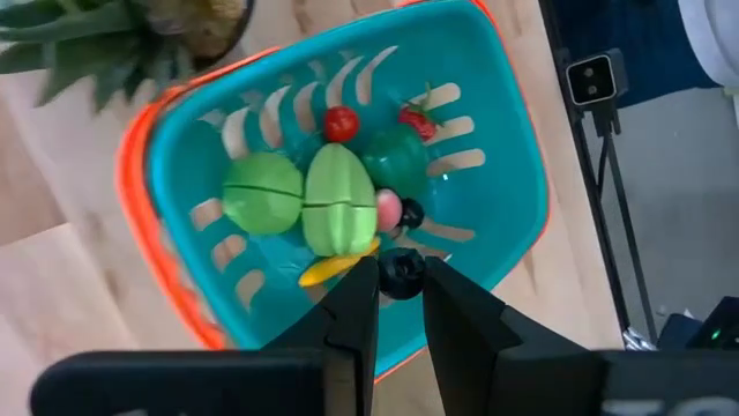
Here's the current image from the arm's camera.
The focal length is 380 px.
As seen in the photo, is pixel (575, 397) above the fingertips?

No.

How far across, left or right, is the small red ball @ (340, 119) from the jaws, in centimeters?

Estimate: 3 cm left.

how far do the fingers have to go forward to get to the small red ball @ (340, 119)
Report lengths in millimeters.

168 mm ahead.

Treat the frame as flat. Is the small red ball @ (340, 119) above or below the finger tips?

The small red ball @ (340, 119) appears above the finger tips in the frame.

